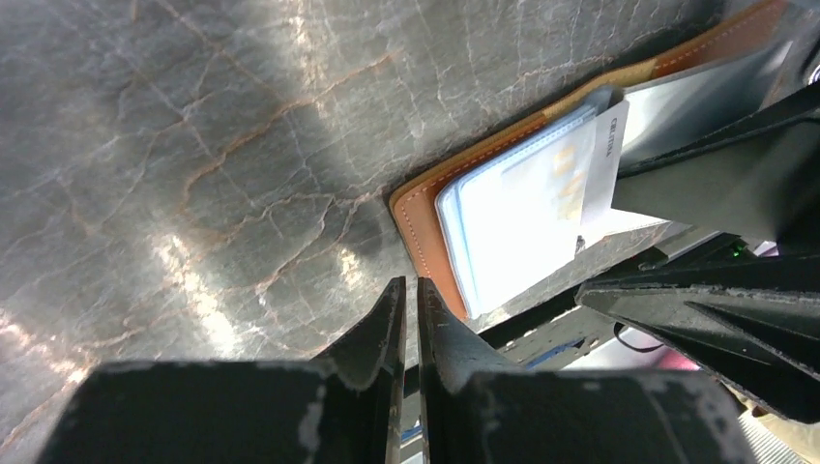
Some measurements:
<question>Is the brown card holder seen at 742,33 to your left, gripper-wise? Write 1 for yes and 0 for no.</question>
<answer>0</answer>
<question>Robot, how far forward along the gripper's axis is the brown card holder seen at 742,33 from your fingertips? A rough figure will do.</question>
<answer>I'd say 8 cm.</answer>
